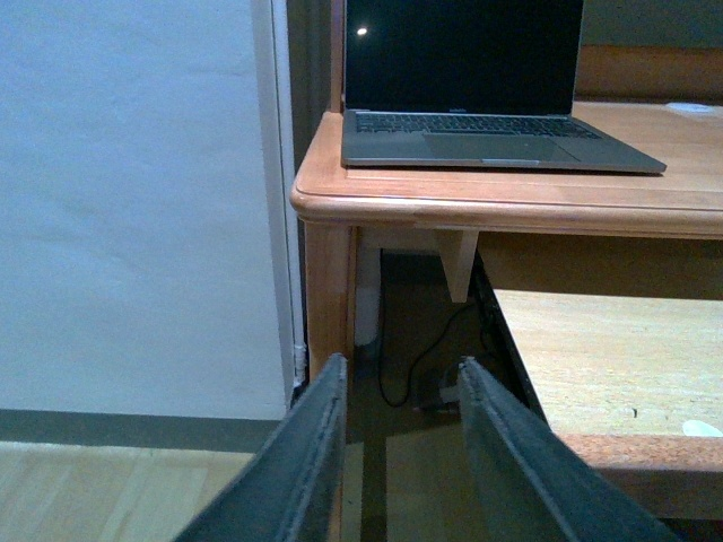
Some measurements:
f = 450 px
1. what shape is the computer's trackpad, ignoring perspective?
Rectangular
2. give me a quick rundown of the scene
An open dark grey laptop sits on a wooden desk, with a lower light wood surface at the right and dark cables in the shadowed space underneath. A large plain pale blue-grey panel fills the left side. Two dark gripper fingers poke in from the bottom edge.
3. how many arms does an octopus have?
An octopus has eight arms.
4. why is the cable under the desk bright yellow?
It isn't yellow, the cable under the desk is black.
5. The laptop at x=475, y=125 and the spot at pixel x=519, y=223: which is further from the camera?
It's the laptop at x=475, y=125.
